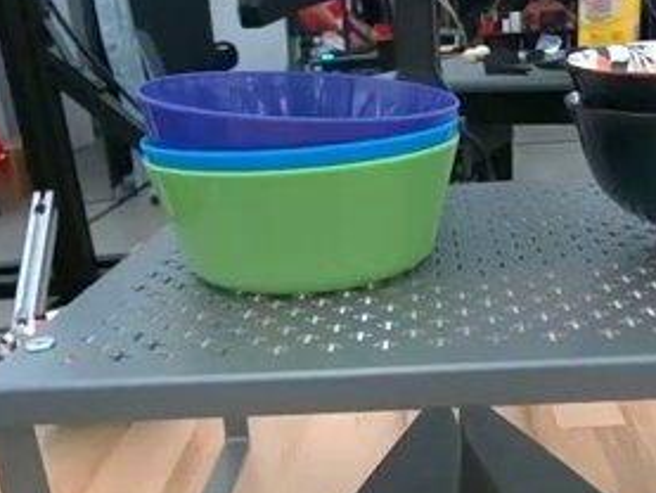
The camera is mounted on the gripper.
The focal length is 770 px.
Prompt: How far does the camera sit from pixel x=391, y=337?
Response: 22.6 cm

Prompt: How far are pixel x=242, y=323 and pixel x=380, y=314 from each other?
Response: 4.4 cm

Prompt: What is the distance between the camera and pixel x=380, y=314?
Response: 24.4 cm

Prompt: Depth-wise, which is further back, pixel x=432, y=124 or pixel x=552, y=340?
Response: pixel x=432, y=124

